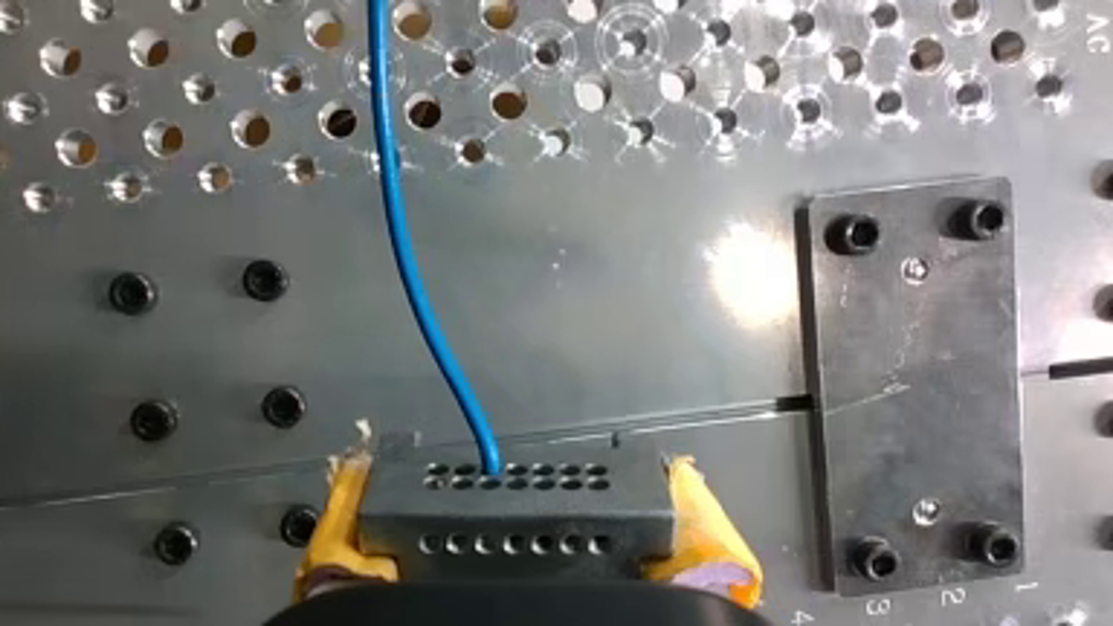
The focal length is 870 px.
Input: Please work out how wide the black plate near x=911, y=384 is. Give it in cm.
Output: 5.0
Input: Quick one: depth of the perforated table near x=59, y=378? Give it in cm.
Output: 20.8
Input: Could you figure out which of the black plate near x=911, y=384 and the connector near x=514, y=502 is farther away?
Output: black plate
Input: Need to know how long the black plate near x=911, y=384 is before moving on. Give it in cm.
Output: 9.9
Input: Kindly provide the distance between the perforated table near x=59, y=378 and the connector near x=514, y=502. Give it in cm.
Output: 14.3
